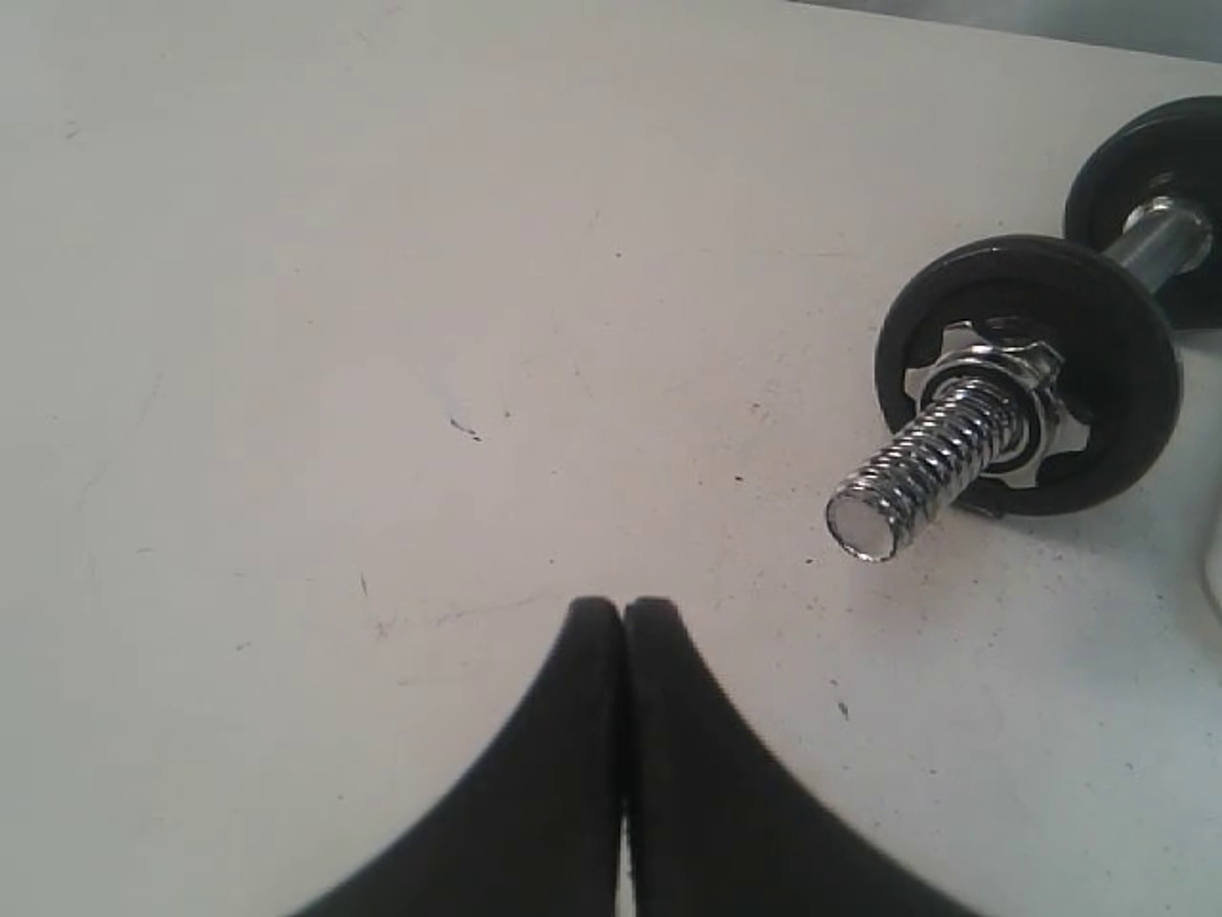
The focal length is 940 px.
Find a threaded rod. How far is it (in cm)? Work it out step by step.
Location: (881, 507)
Edge pixels: (895, 438), (952, 499)
Apparent size = sqrt((952 - 895)**2 + (499 - 438)**2) = 83 px
Physical size ~ 2.0 cm
Depth = focal length * physical size / apparent size = 940 * 2.0 / 83 = 22.7 cm
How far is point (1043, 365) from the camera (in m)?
0.25
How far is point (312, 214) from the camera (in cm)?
37.5
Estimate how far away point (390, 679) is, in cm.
22.6
